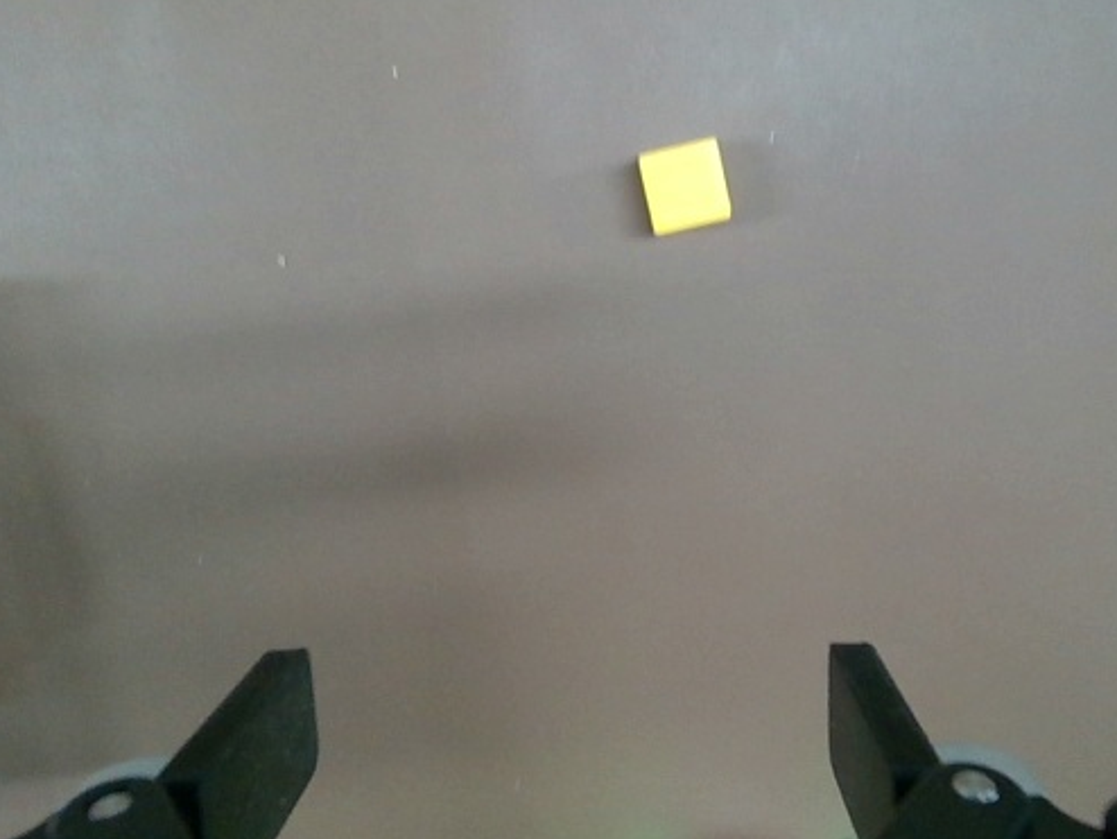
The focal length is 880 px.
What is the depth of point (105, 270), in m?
0.611
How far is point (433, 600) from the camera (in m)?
0.657
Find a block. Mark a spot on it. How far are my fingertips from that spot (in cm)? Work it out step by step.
Where the fingertips would meet: at (572, 659), depth ~ 16.4 cm
Block: at (686, 195), depth ~ 56.5 cm
Ahead = object depth - fingertip depth = 56.5 - 16.4 = 40.1 cm
Right of the fingertips ~ 4.7 cm
Down from the fingertips ~ -15.3 cm
Straight-line distance = sqrt(ahead**2 + right**2 + down**2) = sqrt(40.1**2 + 4.7**2 + (-15.3)**2) = 43.2 cm
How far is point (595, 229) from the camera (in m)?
0.596
